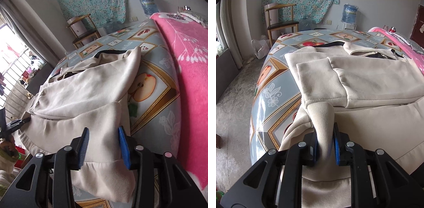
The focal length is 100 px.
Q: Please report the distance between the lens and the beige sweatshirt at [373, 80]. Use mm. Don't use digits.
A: one hundred ninety-two millimetres
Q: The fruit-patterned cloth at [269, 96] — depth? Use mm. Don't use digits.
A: one hundred seventy-two millimetres
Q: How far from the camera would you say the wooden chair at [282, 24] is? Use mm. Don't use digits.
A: eight hundred eighty-five millimetres
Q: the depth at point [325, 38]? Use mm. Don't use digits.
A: three hundred fifty-two millimetres
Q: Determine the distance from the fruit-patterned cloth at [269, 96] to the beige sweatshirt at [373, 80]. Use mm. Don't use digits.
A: two hundred twenty millimetres
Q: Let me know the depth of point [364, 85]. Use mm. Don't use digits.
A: one hundred sixty-eight millimetres
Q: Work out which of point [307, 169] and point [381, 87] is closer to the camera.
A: point [307, 169]
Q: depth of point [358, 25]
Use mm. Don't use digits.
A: one thousand four hundred forty-three millimetres
